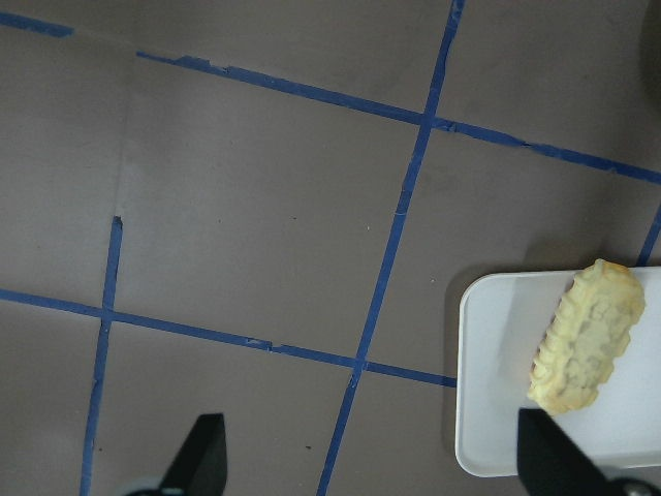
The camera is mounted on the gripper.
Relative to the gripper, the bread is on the right.
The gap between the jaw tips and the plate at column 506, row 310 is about 33.7 centimeters.
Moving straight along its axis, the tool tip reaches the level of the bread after 26.0 centimeters.
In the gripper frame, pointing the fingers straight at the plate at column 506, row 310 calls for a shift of 15.3 centimeters right and 3.5 centimeters down.
